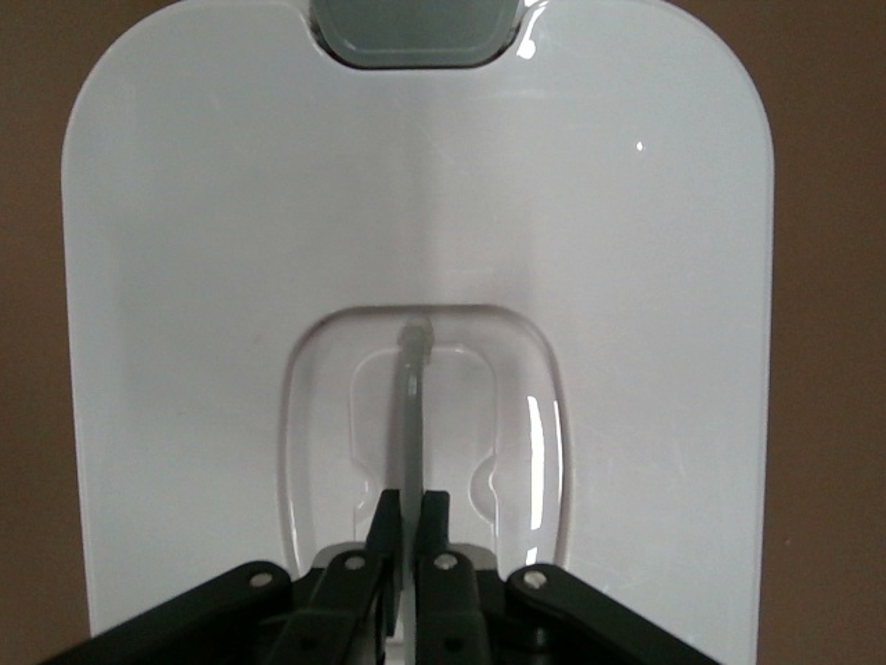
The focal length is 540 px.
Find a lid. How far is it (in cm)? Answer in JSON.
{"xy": [209, 277], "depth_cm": 16.9}
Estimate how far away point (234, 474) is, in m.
0.180
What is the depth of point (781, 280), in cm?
33.0
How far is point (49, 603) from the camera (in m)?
0.327
